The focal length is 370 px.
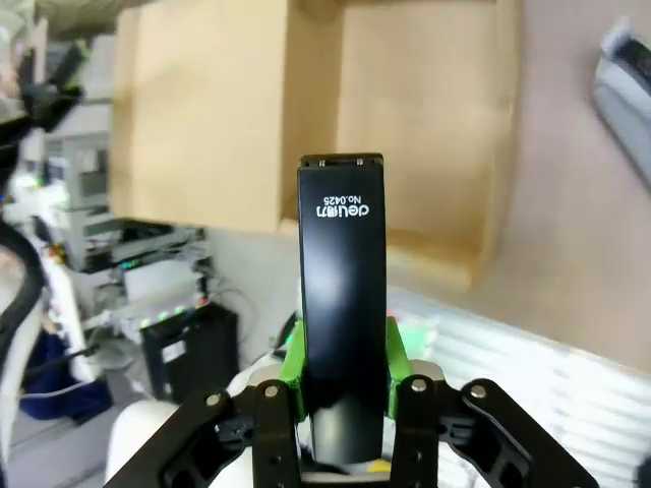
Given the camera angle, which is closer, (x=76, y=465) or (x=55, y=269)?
(x=55, y=269)

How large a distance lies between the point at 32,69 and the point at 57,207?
683 mm

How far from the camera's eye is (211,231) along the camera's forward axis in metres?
1.968

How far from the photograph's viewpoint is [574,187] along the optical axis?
25.5 cm

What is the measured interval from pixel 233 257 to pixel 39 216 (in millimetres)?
1057

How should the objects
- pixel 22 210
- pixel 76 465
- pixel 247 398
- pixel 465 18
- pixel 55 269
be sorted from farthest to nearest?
pixel 76 465
pixel 55 269
pixel 22 210
pixel 465 18
pixel 247 398

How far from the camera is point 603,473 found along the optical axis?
0.381m

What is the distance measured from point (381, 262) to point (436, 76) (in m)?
0.262

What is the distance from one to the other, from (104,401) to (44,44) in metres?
2.222

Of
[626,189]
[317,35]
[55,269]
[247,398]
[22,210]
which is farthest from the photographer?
[55,269]

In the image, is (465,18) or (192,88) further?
(192,88)

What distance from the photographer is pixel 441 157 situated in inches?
12.52

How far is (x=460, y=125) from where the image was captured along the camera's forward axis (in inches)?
11.81

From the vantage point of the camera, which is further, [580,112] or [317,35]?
[317,35]

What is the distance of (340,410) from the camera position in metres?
0.119

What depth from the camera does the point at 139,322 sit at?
6.239ft

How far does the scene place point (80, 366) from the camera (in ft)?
5.531

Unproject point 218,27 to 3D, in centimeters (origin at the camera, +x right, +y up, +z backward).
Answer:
(-10.2, 21.2, -29.4)

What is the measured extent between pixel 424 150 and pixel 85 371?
2088 millimetres

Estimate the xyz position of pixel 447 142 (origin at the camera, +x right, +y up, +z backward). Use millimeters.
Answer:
(109, 99, -311)

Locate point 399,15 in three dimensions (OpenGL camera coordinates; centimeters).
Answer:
(7.0, 22.7, -29.9)

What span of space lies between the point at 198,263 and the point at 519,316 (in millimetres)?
1963

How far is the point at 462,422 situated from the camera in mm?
94
